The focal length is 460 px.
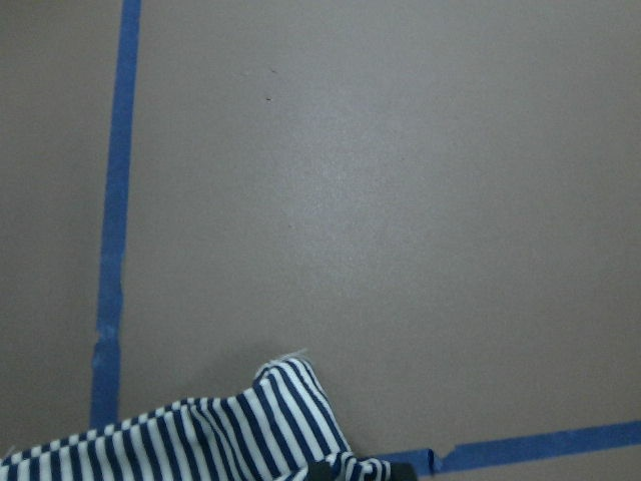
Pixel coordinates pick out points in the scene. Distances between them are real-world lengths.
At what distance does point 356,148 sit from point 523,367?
0.451ft

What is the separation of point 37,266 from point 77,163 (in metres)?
0.053

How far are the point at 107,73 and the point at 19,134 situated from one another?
0.178 feet

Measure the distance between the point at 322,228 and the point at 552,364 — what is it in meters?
0.127

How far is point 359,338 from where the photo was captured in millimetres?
207

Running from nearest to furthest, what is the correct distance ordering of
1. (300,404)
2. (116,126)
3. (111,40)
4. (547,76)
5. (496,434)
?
(300,404) → (496,434) → (116,126) → (111,40) → (547,76)

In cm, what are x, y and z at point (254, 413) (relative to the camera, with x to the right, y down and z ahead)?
(-2.4, 6.4, 16.9)

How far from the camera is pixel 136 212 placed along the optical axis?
213mm

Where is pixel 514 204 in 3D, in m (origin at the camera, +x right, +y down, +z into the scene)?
(0.106, -0.019, 0.256)

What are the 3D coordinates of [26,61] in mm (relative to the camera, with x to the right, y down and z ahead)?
(-152, -91, 237)

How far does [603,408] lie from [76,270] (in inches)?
9.61

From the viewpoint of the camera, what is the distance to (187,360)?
18.9 centimetres

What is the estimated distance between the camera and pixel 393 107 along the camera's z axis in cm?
27.1

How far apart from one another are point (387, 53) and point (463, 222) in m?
0.122

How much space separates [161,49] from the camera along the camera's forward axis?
0.844ft

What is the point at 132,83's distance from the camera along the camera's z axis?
9.59 inches

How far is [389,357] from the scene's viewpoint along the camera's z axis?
0.206m

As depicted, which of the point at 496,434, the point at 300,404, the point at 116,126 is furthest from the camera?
the point at 116,126

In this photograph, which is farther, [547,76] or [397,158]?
[547,76]

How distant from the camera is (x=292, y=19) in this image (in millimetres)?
287

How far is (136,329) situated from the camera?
19.1 cm

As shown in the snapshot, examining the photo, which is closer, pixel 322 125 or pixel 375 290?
pixel 375 290

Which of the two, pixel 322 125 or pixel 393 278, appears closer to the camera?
pixel 393 278
